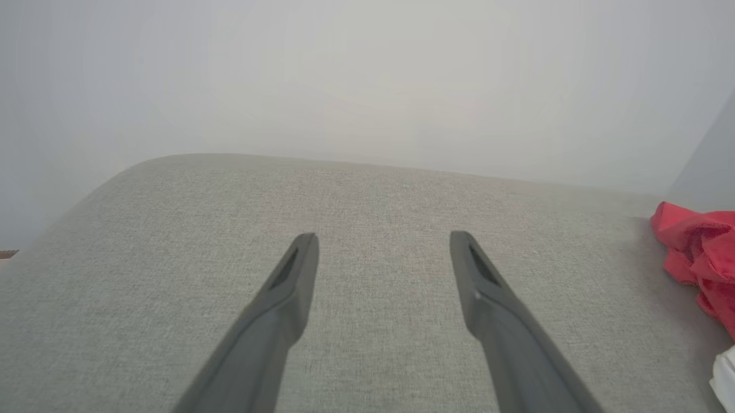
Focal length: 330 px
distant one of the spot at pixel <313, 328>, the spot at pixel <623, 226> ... The spot at pixel <623, 226>
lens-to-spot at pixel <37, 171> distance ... 61.2 cm
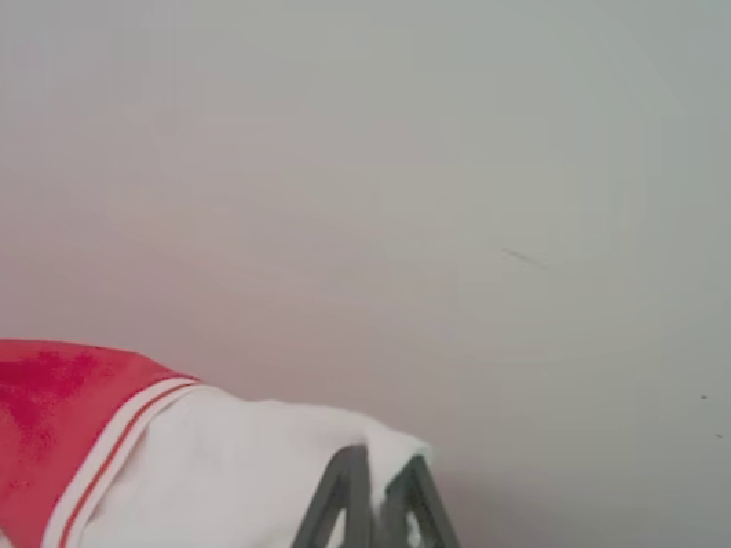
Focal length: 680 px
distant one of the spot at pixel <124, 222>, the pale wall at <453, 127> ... The spot at pixel <124, 222>
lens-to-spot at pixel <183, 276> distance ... 29.8 cm
